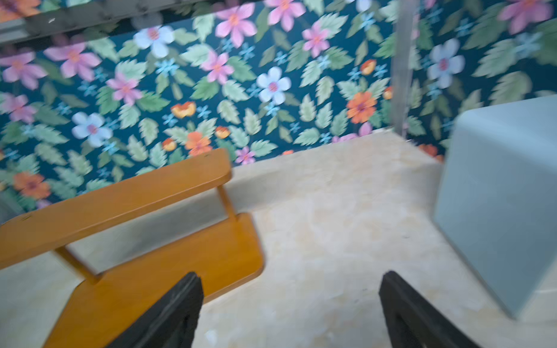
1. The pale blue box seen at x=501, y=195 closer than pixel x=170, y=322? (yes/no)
no
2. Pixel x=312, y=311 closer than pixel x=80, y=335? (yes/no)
yes
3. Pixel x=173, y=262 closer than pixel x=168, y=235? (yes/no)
yes
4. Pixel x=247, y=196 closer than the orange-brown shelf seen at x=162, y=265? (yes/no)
no
